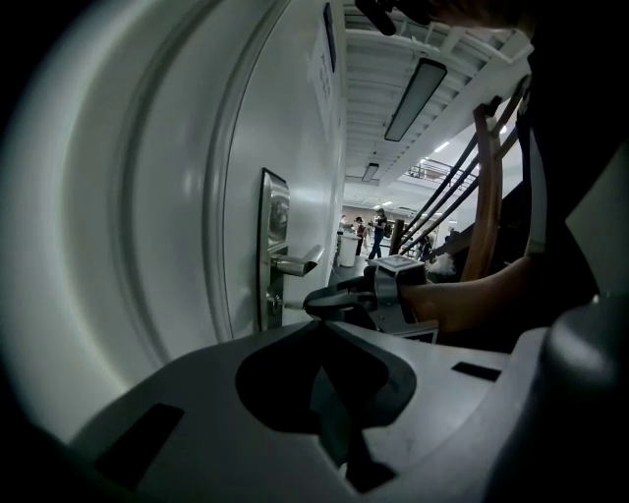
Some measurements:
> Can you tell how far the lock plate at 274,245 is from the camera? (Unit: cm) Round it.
20 centimeters.
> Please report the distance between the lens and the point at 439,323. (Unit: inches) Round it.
5 inches.
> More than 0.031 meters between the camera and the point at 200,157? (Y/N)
Y.
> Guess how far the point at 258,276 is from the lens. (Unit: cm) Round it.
19 centimeters.
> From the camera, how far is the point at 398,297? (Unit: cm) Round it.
16 centimeters.
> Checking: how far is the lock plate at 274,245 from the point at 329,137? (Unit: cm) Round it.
61 centimeters.
